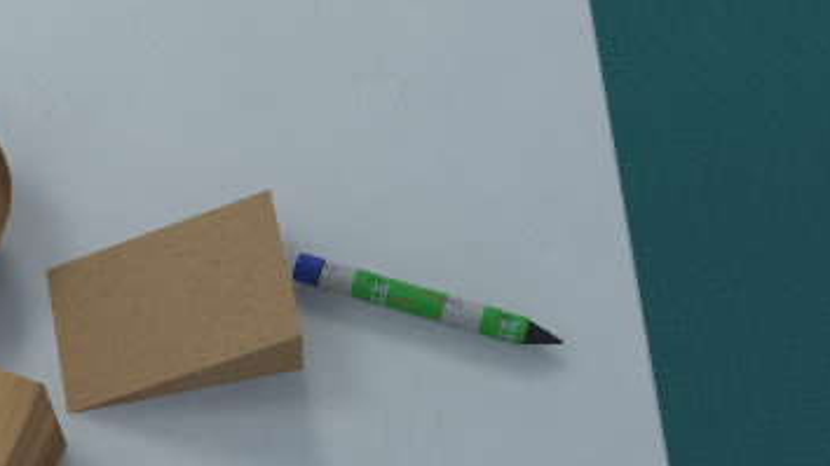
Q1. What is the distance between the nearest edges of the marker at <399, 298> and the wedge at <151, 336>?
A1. 0.004 m

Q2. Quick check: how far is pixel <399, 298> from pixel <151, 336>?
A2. 0.117 m

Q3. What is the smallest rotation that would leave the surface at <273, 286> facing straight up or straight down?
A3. 20°

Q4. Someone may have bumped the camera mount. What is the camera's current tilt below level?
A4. 63°

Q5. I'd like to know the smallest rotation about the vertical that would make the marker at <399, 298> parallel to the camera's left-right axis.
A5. 16°

